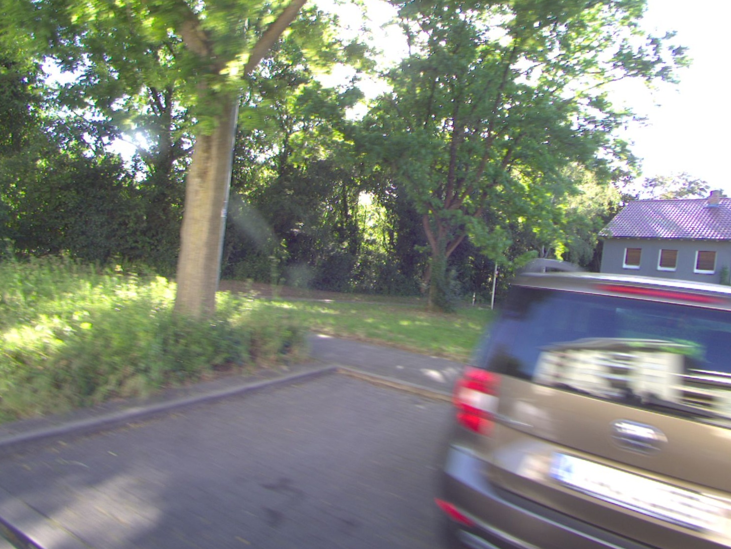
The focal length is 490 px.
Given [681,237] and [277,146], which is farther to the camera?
[681,237]

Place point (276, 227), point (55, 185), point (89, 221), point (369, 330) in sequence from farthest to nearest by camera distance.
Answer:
point (276, 227) → point (89, 221) → point (55, 185) → point (369, 330)

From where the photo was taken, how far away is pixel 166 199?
19.3m

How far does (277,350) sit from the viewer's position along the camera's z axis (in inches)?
251

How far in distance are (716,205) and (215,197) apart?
38890 millimetres

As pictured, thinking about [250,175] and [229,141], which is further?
[250,175]

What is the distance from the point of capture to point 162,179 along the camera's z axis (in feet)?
63.5

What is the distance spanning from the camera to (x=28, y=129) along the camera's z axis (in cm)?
1868

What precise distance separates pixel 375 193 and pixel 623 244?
18.4 metres

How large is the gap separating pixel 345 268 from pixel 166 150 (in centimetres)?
1014

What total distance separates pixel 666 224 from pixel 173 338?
37429mm

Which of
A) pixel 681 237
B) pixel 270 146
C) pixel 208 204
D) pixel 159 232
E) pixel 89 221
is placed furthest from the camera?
pixel 681 237

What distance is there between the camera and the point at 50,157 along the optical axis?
1470cm

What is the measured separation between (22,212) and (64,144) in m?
3.30

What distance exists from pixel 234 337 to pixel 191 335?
49 cm

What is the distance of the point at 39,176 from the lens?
15162mm

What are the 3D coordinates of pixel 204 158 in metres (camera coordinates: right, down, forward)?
(-2.12, -1.46, 6.39)

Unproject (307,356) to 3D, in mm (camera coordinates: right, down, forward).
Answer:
(-828, 1125, 6938)

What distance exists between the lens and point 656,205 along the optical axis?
1491 inches

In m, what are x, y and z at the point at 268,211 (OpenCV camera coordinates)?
(-4.33, -2.67, 21.79)

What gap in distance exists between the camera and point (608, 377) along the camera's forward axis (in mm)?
3361

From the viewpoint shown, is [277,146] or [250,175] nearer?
[277,146]

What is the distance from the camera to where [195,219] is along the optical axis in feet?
21.0
